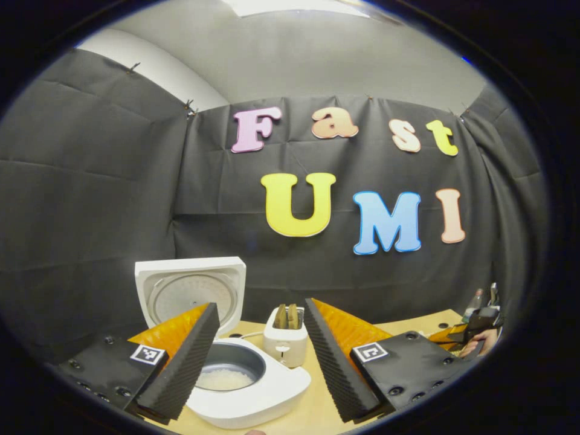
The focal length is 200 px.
Seen from the camera, which is farther off, pixel (324,231) or pixel (141,284)?
1) pixel (141,284)
2) pixel (324,231)
2
Seen from the camera, which is farther off, pixel (246,89) or pixel (243,362)?
1) pixel (246,89)
2) pixel (243,362)
1
Seen from the camera, which is farther off, pixel (220,90) or pixel (335,225)?
1) pixel (220,90)
2) pixel (335,225)
1
Estimate the distance between the camera and pixel (306,263).
1) 193.2 centimeters
2) 89.7 centimeters
3) 415.9 centimeters
4) 41.7 centimeters
2
